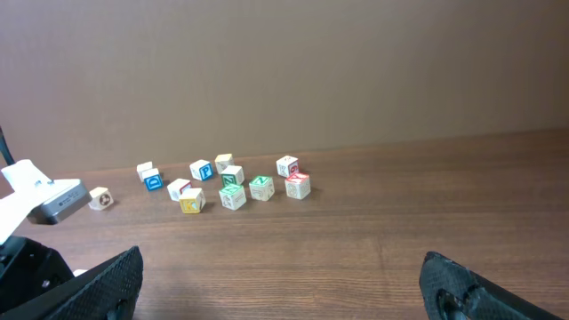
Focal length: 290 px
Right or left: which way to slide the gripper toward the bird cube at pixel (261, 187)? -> left
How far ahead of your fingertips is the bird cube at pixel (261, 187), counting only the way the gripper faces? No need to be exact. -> ~33 centimeters
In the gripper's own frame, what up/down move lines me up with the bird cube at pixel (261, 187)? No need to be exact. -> down: 16 centimeters
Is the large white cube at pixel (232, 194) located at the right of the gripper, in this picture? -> no
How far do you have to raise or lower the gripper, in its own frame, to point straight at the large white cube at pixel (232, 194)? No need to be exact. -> down: 17 centimeters
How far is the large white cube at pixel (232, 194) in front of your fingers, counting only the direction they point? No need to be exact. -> ~32 centimeters
